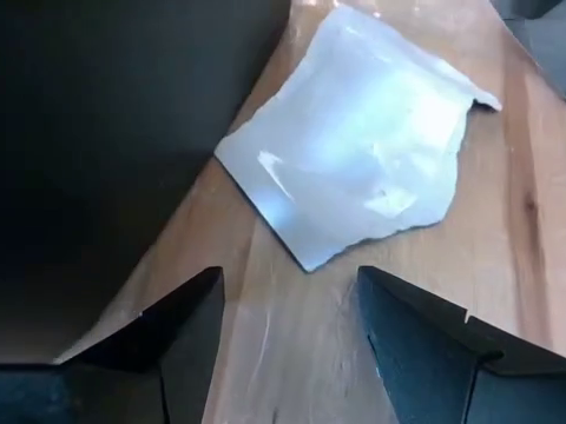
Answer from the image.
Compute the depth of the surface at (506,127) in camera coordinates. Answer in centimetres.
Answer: 13.5 cm
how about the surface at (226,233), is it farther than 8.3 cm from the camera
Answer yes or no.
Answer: yes
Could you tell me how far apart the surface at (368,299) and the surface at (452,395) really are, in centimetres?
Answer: 3.5 cm
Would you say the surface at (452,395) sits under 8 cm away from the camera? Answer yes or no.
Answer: yes
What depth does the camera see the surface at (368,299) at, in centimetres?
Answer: 9.7 cm
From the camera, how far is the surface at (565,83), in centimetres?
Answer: 14.5 cm
